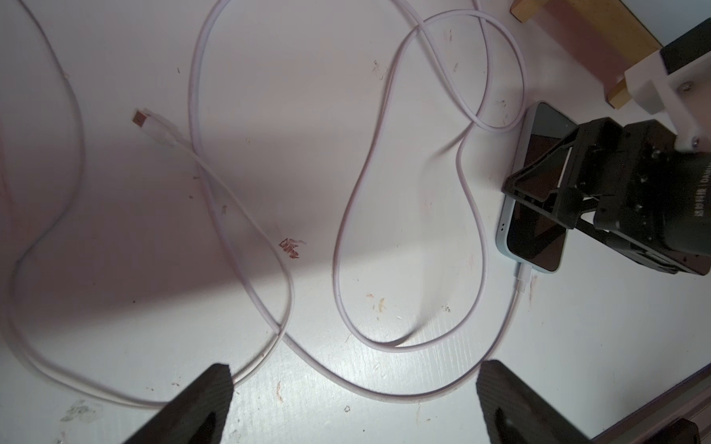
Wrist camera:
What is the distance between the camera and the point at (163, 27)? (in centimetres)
17.5 centimetres.
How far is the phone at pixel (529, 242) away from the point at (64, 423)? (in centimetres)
35.1 centimetres.
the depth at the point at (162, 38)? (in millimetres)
175 millimetres.
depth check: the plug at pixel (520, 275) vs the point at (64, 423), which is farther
The plug at pixel (520, 275).
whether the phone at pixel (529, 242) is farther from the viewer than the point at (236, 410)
Yes.
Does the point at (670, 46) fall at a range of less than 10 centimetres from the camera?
No.
